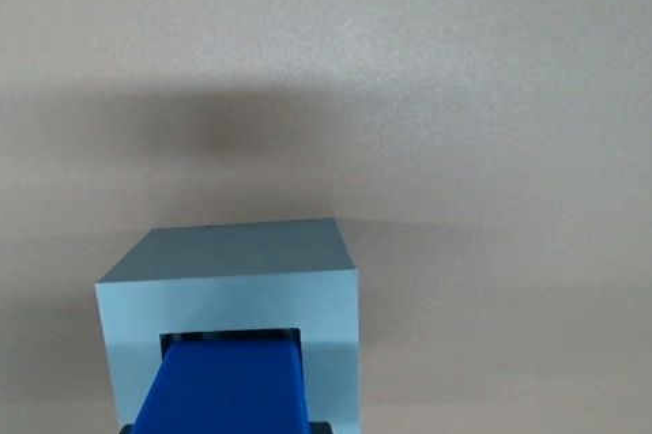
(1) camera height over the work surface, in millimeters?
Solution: 245 mm.
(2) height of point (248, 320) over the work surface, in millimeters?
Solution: 80 mm.
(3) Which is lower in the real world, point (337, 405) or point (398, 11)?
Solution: Point (398, 11).
